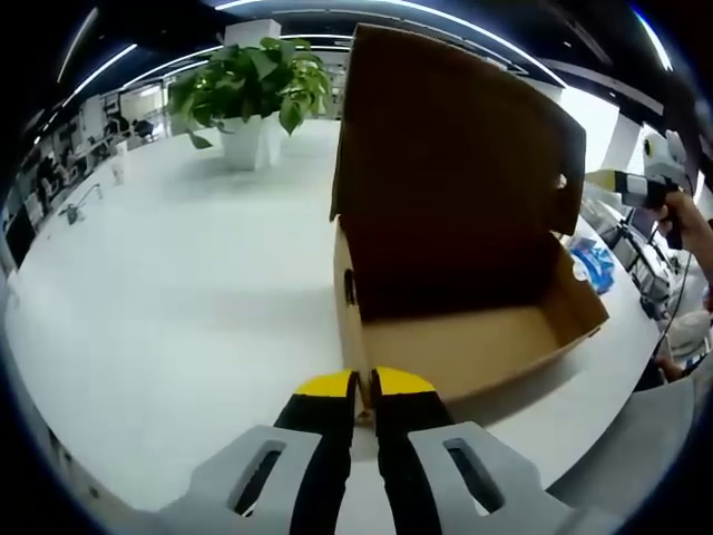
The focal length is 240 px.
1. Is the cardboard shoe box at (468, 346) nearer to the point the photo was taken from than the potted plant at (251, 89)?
Yes.
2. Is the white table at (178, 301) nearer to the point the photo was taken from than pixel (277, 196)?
Yes.
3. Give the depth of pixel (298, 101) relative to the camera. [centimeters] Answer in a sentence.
The range from the camera to pixel (298, 101) is 35.3 centimeters.
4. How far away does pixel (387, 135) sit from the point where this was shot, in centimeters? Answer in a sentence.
Pixel (387, 135) has a depth from the camera of 16.1 centimeters.
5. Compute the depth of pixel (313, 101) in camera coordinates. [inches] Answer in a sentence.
From the lens, pixel (313, 101) is about 16.8 inches away.
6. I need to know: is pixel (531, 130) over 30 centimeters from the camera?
No.
